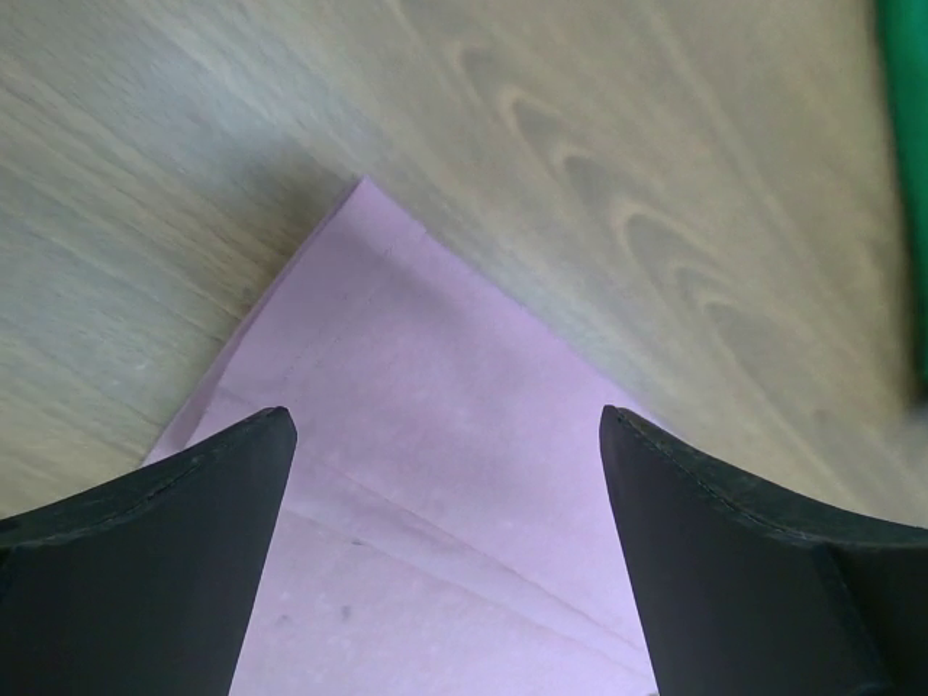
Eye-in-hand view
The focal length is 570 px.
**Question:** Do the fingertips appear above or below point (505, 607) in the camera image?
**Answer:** Above.

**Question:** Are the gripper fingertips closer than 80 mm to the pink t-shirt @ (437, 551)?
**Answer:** No.

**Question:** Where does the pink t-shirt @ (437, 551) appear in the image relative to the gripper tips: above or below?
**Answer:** Below.

